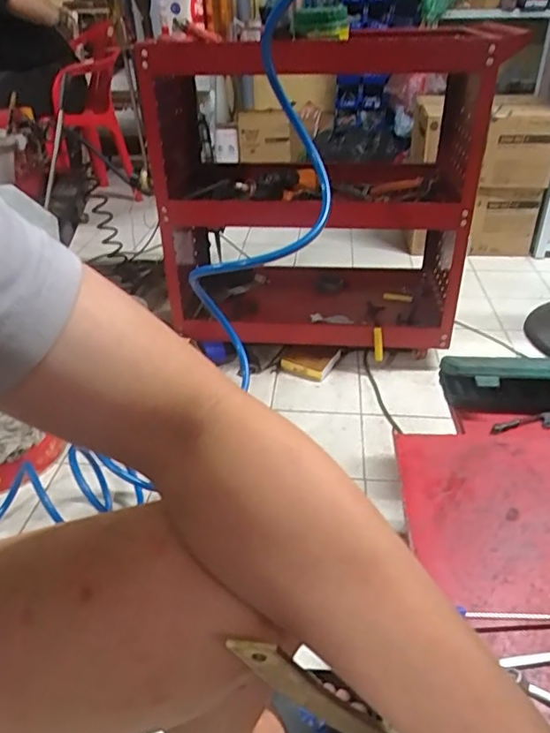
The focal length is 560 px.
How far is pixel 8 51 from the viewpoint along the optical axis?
1633mm

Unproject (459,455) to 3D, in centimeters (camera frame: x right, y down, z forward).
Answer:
(27.4, 13.2, 82.6)

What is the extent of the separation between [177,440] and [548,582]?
1.895 ft

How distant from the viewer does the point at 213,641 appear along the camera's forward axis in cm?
28.3

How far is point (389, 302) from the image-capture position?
1414 millimetres

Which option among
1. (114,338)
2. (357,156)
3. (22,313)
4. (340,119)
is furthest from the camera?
(340,119)

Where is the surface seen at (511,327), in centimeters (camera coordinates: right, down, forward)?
(61.0, -10.2, 143.4)

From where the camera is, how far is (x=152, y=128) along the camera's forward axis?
1.04 metres

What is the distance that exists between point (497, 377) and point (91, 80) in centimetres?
181.4

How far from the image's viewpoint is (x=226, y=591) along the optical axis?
0.28 m

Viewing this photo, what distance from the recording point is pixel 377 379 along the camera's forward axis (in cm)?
126.7

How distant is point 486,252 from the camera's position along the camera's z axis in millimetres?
1752

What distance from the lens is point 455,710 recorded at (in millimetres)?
221

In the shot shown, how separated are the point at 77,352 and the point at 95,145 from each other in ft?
6.52

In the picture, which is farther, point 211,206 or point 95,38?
point 95,38

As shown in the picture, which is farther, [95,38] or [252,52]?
[95,38]

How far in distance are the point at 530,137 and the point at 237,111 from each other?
1393 mm

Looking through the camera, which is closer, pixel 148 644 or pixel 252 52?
pixel 148 644

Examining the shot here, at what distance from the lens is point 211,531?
0.27 meters

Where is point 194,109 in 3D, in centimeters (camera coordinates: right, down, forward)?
(-18.3, -58.7, 127.1)

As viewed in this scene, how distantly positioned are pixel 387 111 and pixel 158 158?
1.50 metres

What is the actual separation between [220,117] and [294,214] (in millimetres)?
1502

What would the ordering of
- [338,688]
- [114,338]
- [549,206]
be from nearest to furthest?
[114,338]
[338,688]
[549,206]
